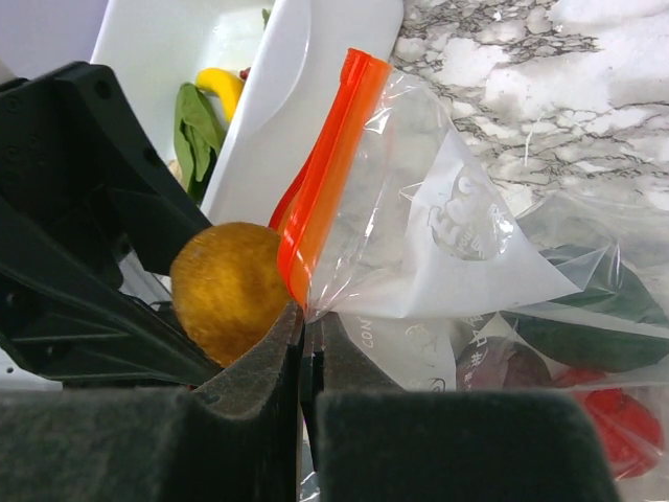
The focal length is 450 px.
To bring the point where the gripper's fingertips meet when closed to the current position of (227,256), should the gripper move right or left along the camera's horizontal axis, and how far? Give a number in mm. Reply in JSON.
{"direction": "left", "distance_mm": 28}

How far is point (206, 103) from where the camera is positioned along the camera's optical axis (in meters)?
0.63

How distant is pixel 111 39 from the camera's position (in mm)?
590

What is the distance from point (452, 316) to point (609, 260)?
184 mm

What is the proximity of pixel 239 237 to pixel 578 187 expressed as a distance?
0.792 ft

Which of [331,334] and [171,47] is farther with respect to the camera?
[171,47]

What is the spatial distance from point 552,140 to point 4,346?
1.091ft

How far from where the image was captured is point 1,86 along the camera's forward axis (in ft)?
0.56

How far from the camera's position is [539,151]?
0.32 meters

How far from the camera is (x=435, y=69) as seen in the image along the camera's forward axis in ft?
1.29

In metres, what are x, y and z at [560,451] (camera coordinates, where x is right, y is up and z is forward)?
(0.016, -0.014, 0.032)

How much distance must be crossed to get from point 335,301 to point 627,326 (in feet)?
0.70

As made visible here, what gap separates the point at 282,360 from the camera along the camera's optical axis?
93mm

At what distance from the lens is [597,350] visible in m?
0.26

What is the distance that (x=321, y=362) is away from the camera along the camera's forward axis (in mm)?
93

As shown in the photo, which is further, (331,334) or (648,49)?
(648,49)

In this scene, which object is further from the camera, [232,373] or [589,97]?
[589,97]

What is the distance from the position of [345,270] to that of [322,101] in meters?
0.27

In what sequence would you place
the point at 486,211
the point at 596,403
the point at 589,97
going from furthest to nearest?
the point at 589,97, the point at 596,403, the point at 486,211

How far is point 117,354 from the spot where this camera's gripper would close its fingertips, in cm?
8.6

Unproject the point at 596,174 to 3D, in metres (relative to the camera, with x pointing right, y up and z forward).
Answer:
(0.169, 0.049, 0.291)

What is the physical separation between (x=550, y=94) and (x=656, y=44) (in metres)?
0.07

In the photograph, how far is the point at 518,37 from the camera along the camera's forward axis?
347 mm

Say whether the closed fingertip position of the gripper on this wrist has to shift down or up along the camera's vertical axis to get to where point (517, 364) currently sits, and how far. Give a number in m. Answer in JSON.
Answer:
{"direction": "down", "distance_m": 0.046}

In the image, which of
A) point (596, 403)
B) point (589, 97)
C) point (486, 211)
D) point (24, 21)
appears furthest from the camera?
point (24, 21)

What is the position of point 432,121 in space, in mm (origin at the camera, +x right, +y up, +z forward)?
(30, 40, 142)

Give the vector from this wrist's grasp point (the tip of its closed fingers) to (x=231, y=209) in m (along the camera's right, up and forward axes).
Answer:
(-0.069, 0.050, 0.188)
